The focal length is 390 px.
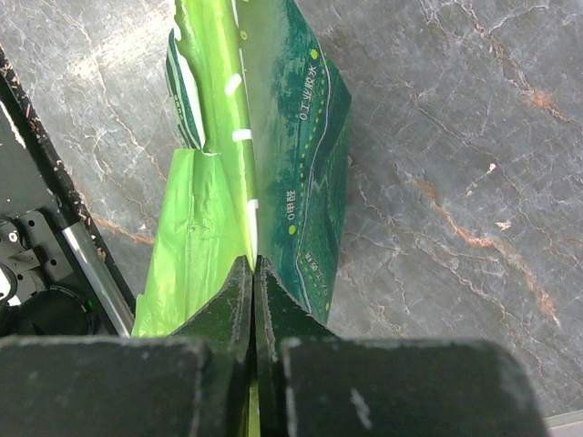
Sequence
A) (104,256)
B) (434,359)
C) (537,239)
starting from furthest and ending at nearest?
(104,256) > (537,239) > (434,359)

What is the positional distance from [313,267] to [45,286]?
28.6cm

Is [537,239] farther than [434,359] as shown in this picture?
Yes

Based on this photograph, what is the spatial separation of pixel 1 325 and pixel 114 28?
23.6 cm

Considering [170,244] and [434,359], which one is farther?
[170,244]

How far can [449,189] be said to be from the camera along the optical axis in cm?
31.9

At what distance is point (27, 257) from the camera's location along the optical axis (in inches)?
13.55

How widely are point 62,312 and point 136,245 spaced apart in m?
0.08

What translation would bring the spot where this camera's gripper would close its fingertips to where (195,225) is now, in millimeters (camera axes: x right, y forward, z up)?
(-29, 27, 15)

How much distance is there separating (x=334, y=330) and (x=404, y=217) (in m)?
0.12

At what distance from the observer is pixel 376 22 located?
0.29 m

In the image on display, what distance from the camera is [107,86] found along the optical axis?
31.0 cm

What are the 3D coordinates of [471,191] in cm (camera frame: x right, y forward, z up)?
(14.0, 31.8, 2.1)

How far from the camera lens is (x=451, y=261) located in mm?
333

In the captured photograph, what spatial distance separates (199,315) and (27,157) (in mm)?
327

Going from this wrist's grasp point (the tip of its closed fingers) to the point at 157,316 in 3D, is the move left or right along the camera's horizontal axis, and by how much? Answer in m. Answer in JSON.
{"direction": "left", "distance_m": 0.049}

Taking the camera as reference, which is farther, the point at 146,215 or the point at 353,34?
the point at 146,215

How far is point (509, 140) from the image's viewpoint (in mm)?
308

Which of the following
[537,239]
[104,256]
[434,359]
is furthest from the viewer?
[104,256]

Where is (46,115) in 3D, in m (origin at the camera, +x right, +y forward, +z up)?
(-0.211, 0.319, 0.089)

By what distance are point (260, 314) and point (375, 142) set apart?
24.7cm

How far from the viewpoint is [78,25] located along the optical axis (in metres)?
0.30

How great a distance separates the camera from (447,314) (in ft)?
1.13

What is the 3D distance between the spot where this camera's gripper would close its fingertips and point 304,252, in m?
0.04

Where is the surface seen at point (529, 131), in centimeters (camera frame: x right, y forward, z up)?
(17.6, 30.6, 6.5)

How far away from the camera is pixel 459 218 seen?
324 millimetres

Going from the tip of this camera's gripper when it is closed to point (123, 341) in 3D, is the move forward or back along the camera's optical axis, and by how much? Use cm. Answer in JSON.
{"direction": "back", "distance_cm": 11.5}
